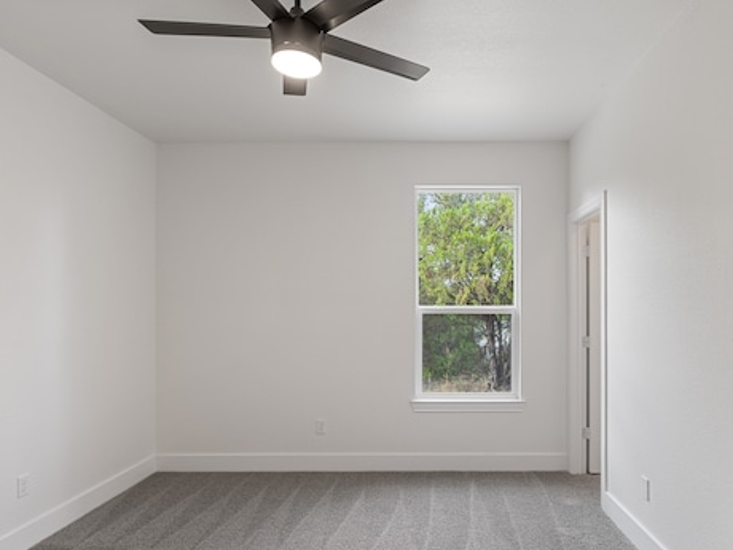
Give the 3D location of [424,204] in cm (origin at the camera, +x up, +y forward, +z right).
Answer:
(58, 444, 49)

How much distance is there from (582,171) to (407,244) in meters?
1.44

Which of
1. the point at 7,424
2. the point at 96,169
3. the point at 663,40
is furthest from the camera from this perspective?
the point at 96,169

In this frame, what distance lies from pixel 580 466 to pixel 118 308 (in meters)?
3.66

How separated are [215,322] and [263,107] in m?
1.78

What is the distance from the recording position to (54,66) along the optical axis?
317 cm

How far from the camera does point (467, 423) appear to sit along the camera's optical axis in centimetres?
422

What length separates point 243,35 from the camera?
7.14 feet

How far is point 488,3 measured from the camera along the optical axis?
2.28 m

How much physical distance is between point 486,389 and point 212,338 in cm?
227

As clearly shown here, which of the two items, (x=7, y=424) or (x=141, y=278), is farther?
(x=141, y=278)

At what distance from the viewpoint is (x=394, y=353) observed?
169 inches

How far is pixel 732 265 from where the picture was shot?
189 centimetres

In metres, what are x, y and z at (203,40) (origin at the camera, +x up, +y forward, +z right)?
(1.15, 2.77, -0.79)

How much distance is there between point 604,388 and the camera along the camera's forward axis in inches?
128

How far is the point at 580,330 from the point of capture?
4.06 metres

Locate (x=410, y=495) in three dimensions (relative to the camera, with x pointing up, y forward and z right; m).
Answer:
(-1.53, 3.67, 0.31)

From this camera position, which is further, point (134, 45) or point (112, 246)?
point (112, 246)

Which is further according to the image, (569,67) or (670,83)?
(569,67)

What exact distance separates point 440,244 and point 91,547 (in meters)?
3.05

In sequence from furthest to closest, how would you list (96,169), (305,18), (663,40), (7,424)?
(96,169) > (7,424) > (663,40) > (305,18)

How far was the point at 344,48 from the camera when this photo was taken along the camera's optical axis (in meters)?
2.20

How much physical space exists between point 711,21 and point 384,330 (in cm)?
297
